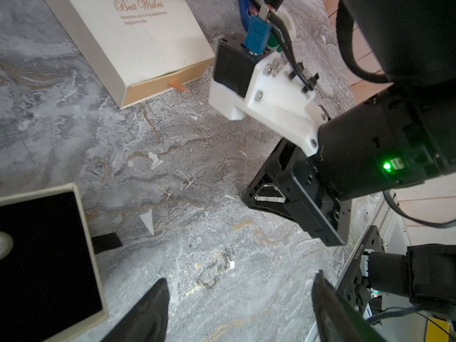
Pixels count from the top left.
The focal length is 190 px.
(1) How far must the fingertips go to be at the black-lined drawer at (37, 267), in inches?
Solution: Close to 4.2 inches.
